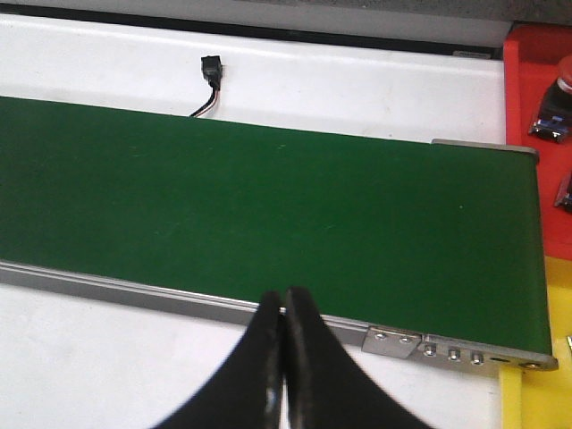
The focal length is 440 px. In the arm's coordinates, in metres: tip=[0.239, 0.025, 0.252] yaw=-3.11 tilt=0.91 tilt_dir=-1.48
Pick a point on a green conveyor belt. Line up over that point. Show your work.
Green conveyor belt: at (407, 236)
Where the gripper would land: (318, 410)
Error right in the image ≈ 0.068 m
Error up in the image ≈ 0.109 m
Image right, in the arm's axes = (cos(yaw), sin(yaw)) = (cos(-3.11), sin(-3.11)) = (-1.000, -0.032)
Image up, in the arm's axes = (-sin(yaw), cos(yaw)) = (0.032, -1.000)
Move = error right × image right + error up × image up = 0.068 × (-1.000, -0.032) + 0.109 × (0.032, -1.000) = (-0.065, -0.111) m
New position = tip + move = (0.239, 0.025) + (-0.065, -0.111) = (0.174, -0.086) m
Length of the move = √((-0.065)² + (-0.111)²) = 0.129 m
Lined up to begin with (within 0.02 m)? 0.129 ≥ 0.02, so no
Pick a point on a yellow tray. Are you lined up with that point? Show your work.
Yellow tray: at (537, 398)
Where the gripper would land: (318, 410)
Error right in the image ≈ 0.154 m
Error up in the image ≈ 0.013 m
Image right, in the arm's axes = (cos(yaw), sin(yaw)) = (cos(-3.11), sin(-3.11)) = (-1.000, -0.032)
Image up, in the arm's axes = (-sin(yaw), cos(yaw)) = (0.032, -1.000)
Move = error right × image right + error up × image up = 0.154 × (-1.000, -0.032) + 0.013 × (0.032, -1.000) = (-0.154, -0.018) m
New position = tip + move = (0.239, 0.025) + (-0.154, -0.018) = (0.085, 0.007) m
Length of the move = √((-0.154)² + (-0.018)²) = 0.155 m
Lined up (within 0.02 m)? 0.155 ≥ 0.02, so no
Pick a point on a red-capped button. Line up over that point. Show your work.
Red-capped button: at (565, 66)
Where the gripper would land: (318, 410)
Error right in the image ≈ 0.215 m
Error up in the image ≈ 0.250 m
Image right, in the arm's axes = (cos(yaw), sin(yaw)) = (cos(-3.11), sin(-3.11)) = (-1.000, -0.032)
Image up, in the arm's axes = (-sin(yaw), cos(yaw)) = (0.032, -1.000)
Move = error right × image right + error up × image up = 0.215 × (-1.000, -0.032) + 0.250 × (0.032, -1.000) = (-0.207, -0.257) m
New position = tip + move = (0.239, 0.025) + (-0.207, -0.257) = (0.032, -0.232) m
Length of the move = √((-0.207)² + (-0.257)²) = 0.330 m
Lined up to begin with (within 0.02 m)? 0.330 ≥ 0.02, so no
